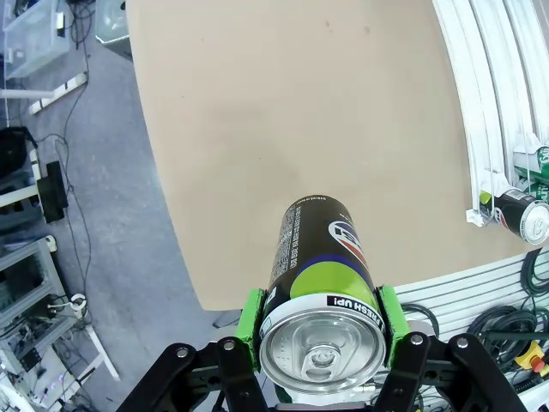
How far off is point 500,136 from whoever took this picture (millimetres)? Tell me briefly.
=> Seen from the camera, point 500,136 lies at a depth of 384 mm.
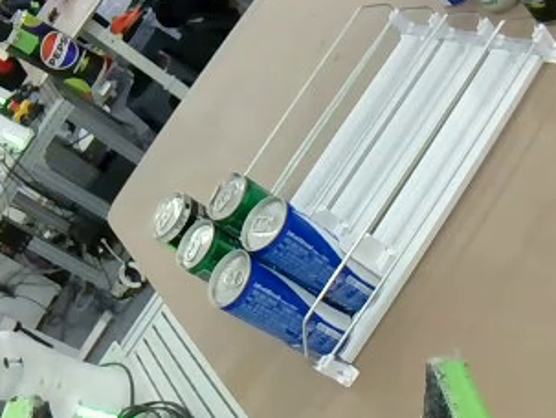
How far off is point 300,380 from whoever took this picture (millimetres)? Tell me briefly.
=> Seen from the camera, point 300,380 lies at a depth of 634 mm.
